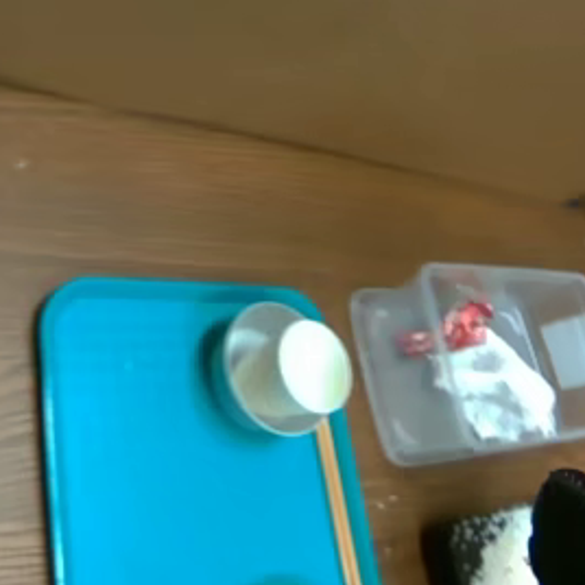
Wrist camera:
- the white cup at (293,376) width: 69 mm
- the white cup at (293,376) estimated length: 99 mm
